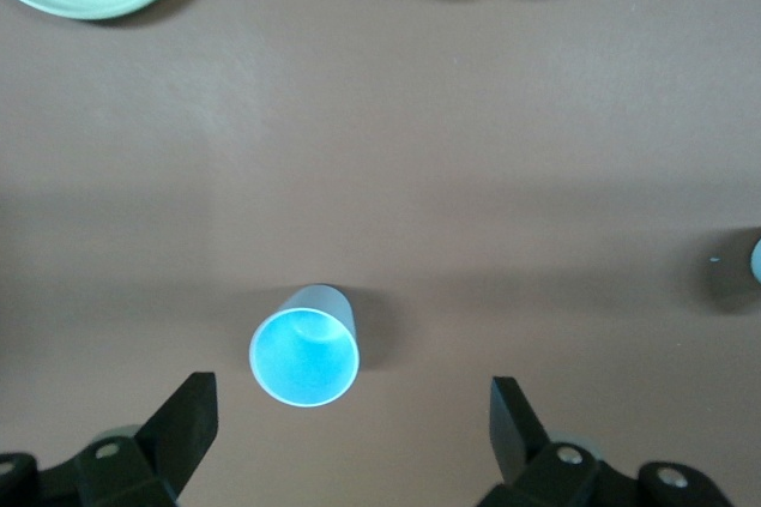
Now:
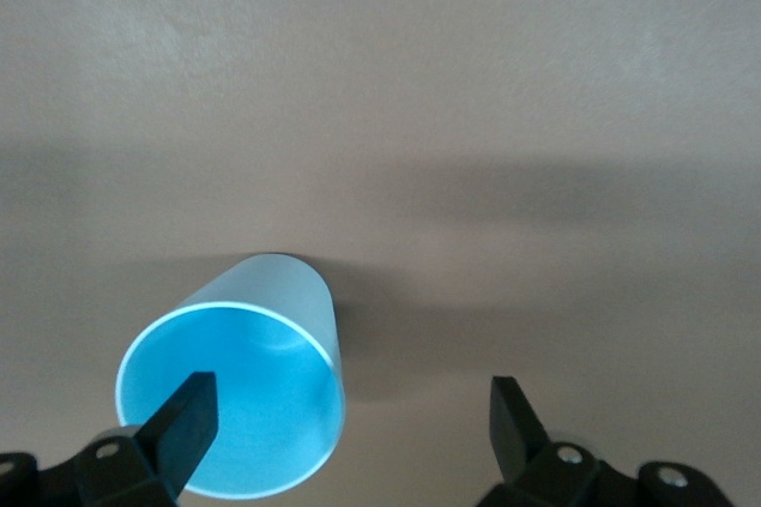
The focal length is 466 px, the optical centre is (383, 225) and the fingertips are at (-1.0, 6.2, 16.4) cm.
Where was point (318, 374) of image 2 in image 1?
[346, 350]
